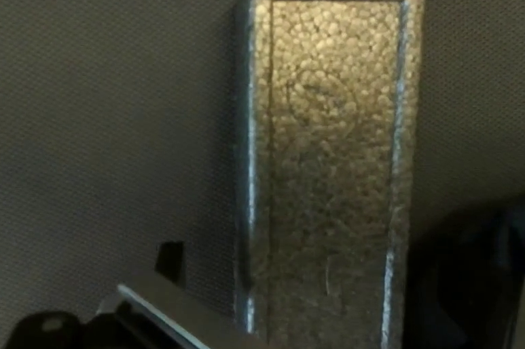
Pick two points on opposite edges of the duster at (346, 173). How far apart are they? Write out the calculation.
Physical size ≈ 4.9 cm
Edge pixels: (239, 170), (412, 176)
Size in pixels = √((412 − 239)² + (176 − 170)²) = 173 px
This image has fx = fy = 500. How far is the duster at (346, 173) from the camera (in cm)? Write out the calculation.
Distance = focal length × physical size ÷ size in pixels = 500 × 4.9 ÷ 173 = 14.2 cm
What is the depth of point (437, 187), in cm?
16.8
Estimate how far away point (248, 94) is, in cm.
13.7
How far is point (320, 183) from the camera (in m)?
0.142
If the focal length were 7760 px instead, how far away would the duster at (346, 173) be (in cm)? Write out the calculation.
Distance = focal length × physical size ÷ size in pixels = 7760 × 4.9 ÷ 173 = 219.8 cm
